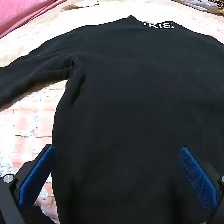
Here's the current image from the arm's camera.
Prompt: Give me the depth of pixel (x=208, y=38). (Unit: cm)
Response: about 33.0 cm

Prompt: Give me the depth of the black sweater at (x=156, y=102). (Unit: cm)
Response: about 19.2 cm

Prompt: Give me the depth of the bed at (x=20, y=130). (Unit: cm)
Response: about 18.1 cm

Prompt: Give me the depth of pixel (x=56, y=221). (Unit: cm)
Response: about 12.7 cm

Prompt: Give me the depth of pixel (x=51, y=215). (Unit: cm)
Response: about 13.0 cm

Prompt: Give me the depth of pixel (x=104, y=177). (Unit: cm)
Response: about 14.6 cm

